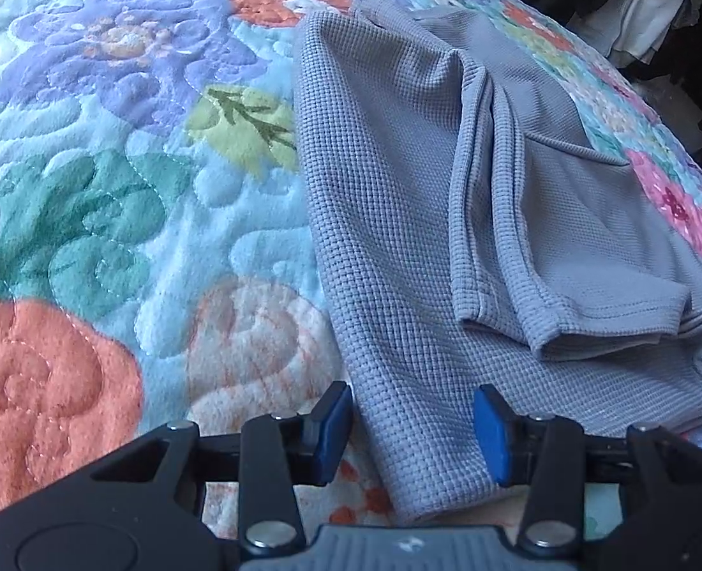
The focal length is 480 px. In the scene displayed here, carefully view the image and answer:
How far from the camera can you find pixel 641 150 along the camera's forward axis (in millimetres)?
472

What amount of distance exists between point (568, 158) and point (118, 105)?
30.0 cm

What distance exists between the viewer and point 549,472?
0.237 feet

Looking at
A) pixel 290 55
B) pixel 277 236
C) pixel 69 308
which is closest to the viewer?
pixel 69 308

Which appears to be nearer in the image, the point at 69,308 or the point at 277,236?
the point at 69,308

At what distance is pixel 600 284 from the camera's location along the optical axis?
0.694 ft

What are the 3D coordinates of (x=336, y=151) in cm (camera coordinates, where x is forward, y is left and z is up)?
(20.0, 0.7, 5.8)

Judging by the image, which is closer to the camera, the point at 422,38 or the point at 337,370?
the point at 337,370

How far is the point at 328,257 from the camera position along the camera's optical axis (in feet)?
0.564

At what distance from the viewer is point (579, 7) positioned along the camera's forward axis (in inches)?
42.35

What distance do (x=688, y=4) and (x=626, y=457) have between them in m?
1.575

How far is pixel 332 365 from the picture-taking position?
0.514 ft

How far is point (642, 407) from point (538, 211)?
0.119 metres

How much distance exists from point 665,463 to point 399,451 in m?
0.078

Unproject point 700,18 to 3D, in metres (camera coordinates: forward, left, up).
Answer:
(1.012, -1.061, 0.852)

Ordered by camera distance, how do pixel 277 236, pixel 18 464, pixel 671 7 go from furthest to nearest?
pixel 671 7 → pixel 277 236 → pixel 18 464

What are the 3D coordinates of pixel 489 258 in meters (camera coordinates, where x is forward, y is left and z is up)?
(0.195, -0.058, 0.011)

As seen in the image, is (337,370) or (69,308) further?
(337,370)

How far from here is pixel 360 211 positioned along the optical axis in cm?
19.1

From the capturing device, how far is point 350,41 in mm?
238

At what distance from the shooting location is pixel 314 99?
21.3 cm

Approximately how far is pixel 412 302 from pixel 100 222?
115mm

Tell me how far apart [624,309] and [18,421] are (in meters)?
0.234
